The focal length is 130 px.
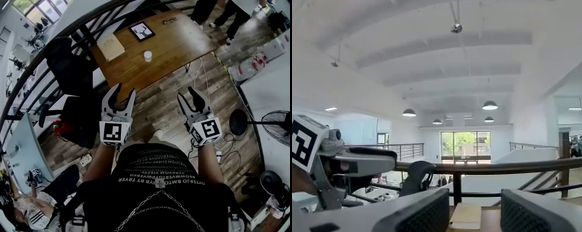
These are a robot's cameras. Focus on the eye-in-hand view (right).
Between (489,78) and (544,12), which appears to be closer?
(544,12)

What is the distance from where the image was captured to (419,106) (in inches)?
253.86

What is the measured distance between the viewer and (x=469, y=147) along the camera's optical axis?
552.5 cm

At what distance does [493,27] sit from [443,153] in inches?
199.18

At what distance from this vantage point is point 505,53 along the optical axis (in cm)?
334.0

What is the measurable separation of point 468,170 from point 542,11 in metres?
3.224

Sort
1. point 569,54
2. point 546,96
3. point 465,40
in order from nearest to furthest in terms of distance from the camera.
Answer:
point 569,54 → point 546,96 → point 465,40

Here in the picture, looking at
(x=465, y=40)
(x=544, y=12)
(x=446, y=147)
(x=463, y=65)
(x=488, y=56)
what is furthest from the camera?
(x=446, y=147)

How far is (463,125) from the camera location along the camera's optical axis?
17.895ft

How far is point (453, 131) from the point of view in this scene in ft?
19.362

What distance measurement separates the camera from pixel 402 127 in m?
6.166

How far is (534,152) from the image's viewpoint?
1.882 m

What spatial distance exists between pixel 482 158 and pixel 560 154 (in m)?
3.806

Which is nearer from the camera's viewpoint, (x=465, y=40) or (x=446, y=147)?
(x=465, y=40)

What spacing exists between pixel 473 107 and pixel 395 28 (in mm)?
4237

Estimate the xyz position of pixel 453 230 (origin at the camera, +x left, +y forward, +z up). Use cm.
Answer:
(-4.5, 53.9, -57.2)

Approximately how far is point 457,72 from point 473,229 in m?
4.666

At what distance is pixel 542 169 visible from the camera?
69.0 centimetres

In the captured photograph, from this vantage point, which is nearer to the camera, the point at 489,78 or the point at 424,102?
the point at 489,78

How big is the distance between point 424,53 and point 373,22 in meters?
1.711

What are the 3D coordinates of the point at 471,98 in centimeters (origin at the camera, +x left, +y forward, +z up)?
(-149.3, 568.4, 80.6)

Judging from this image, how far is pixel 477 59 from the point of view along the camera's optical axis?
3.856 m

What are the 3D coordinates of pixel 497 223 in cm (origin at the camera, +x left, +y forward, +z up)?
(-29.0, 53.2, -58.4)
